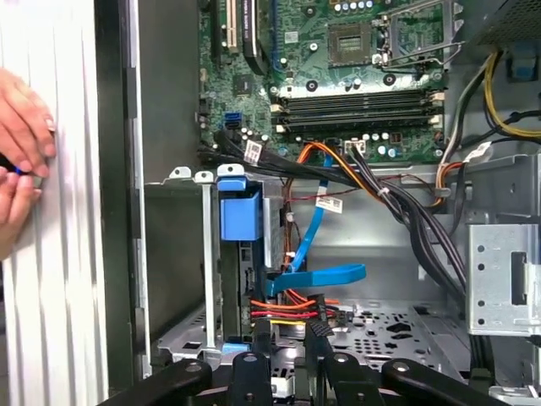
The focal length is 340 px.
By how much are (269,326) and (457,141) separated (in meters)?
0.26

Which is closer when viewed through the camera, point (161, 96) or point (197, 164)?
point (161, 96)

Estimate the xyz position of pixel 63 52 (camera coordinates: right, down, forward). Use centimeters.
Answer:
(-25.9, -19.7, 41.8)

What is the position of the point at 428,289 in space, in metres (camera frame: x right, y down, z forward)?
(0.162, 0.083, 0.339)

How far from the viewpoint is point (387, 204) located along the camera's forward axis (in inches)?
10.91

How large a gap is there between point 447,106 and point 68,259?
47.0 centimetres

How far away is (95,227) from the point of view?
0.41 meters

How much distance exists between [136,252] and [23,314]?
0.35 meters

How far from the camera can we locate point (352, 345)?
26.9 cm

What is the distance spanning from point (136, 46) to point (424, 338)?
306mm

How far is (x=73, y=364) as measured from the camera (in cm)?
42.5

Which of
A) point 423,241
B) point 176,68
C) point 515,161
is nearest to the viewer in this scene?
point 515,161

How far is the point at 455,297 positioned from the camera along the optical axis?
0.22m

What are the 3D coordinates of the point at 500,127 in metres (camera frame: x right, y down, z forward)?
(0.196, -0.068, 0.280)

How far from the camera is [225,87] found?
0.36 metres

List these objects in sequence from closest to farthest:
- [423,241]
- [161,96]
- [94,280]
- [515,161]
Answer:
[515,161]
[423,241]
[161,96]
[94,280]

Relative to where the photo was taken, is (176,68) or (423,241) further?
(176,68)

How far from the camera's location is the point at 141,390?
9.4 cm

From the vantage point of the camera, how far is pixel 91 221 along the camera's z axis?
0.41 m

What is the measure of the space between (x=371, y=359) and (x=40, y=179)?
434 millimetres

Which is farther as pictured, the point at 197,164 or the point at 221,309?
the point at 197,164

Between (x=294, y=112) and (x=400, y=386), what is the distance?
277mm

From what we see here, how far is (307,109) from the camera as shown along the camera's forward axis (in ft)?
1.09
